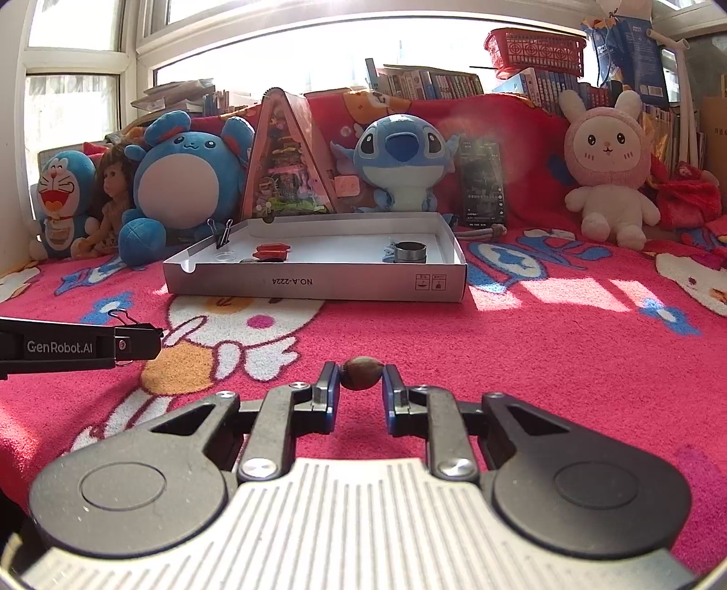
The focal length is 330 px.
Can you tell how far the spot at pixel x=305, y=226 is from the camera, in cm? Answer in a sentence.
The spot at pixel x=305, y=226 has a depth from the camera of 50.8 centimeters.
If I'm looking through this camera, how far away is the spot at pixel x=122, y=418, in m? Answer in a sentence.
Looking through the camera, the spot at pixel x=122, y=418 is about 0.157 meters away.
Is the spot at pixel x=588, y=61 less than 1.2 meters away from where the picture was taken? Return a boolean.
True
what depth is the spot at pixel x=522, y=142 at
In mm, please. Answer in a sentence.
The spot at pixel x=522, y=142 lies at roughly 516 millimeters from the camera.
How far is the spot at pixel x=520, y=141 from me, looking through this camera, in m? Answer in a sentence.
The range from the camera to the spot at pixel x=520, y=141 is 0.516 meters.
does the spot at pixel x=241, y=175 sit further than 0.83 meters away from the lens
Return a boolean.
False
